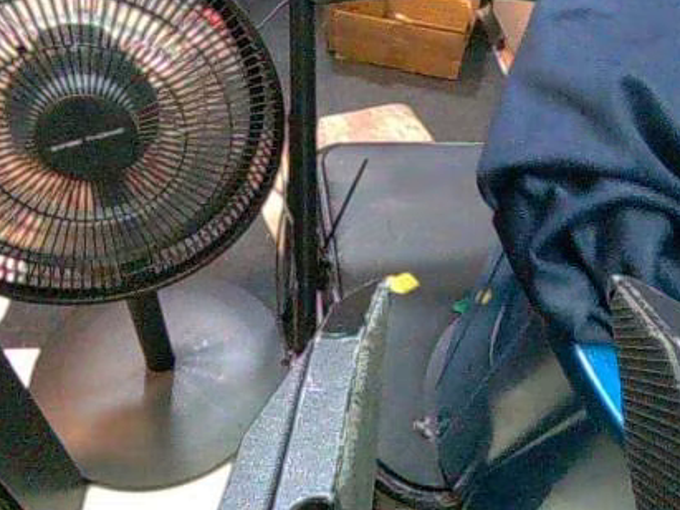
Q1. What depth does the camera see the surface at (313, 120) at? No need to be exact.
A1. 501 millimetres

Q2. Length of the straight line joining the surface at (5, 42) and the surface at (512, 197)? No need to be exact.
A2. 409 millimetres

Q3. Check the photo: how much farther is the surface at (5, 42) than the surface at (512, 197)? No need to be exact.
A3. 259 millimetres

Q4. Which of the two, the surface at (642, 262) or the surface at (391, 235), is further from the camera?
A4. The surface at (391, 235)

Q5. Need depth of the surface at (186, 348) from the camera. No need to be exact.
A5. 854 millimetres

